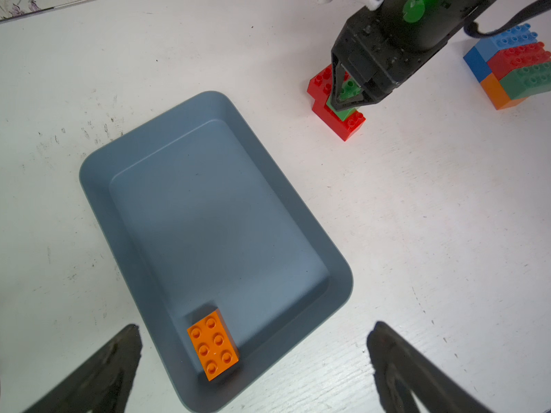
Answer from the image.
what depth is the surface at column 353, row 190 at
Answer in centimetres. It's about 30.2 cm away.
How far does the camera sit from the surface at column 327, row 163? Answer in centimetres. Estimated at 30.9 cm.
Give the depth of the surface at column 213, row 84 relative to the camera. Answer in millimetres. Close to 329 mm.
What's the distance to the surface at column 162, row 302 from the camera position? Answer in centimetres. Depth: 24.2 cm.
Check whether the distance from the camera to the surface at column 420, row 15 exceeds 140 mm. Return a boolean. true
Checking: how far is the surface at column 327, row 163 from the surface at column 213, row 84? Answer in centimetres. Somewhere around 19.5 cm.
